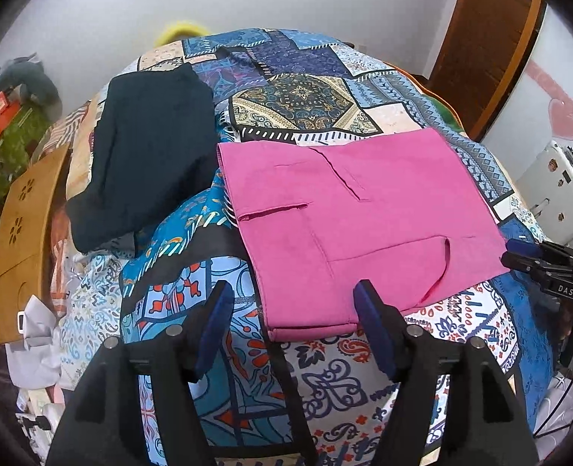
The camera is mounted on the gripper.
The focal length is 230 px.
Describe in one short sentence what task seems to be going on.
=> A two-armed robot seems to be folding or handling a piece of clothing on a bed.
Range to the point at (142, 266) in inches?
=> 8.3 inches.
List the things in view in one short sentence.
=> In view are a pink piece of clothing, a dark folded cloth, a patterned patchwork bed cover, black grippers and a wooden panel.
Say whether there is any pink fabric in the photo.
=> Yes, there is.
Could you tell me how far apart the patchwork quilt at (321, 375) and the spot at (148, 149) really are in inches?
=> 12.6 inches.
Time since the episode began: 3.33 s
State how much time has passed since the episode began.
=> 3.33 s
